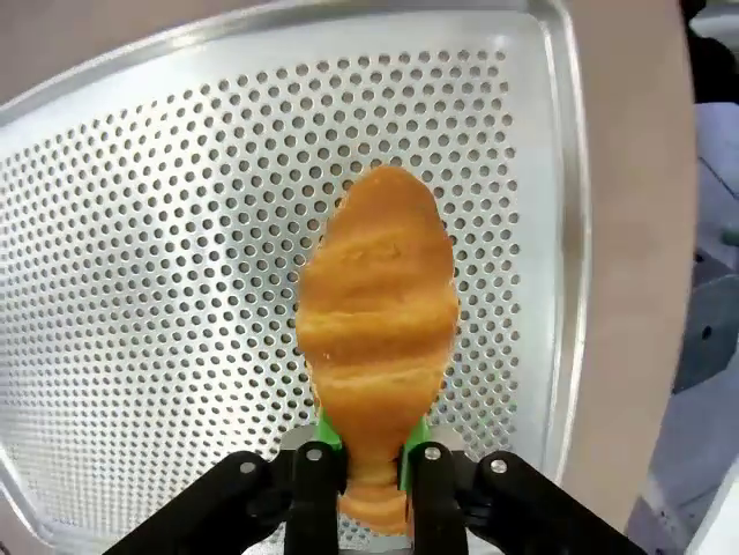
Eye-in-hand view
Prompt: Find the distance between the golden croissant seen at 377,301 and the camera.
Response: About 4.4 in

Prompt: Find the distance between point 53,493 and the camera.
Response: About 8.5 in

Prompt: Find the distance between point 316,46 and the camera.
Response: About 5.8 in

